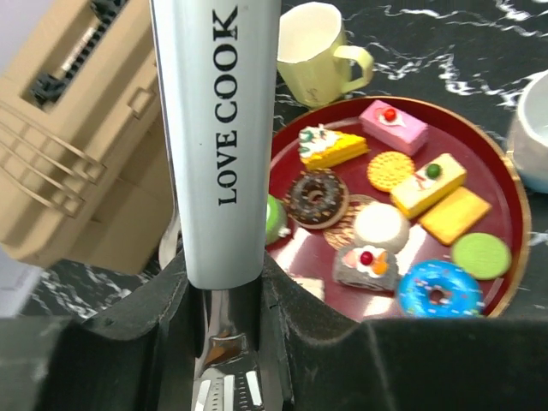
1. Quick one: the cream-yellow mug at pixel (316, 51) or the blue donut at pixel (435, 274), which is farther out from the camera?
The cream-yellow mug.
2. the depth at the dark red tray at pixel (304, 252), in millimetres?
Around 423 millimeters.
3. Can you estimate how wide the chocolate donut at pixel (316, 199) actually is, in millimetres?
Around 66 millimeters.
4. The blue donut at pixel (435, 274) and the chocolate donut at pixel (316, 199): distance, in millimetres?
Around 144 millimeters.
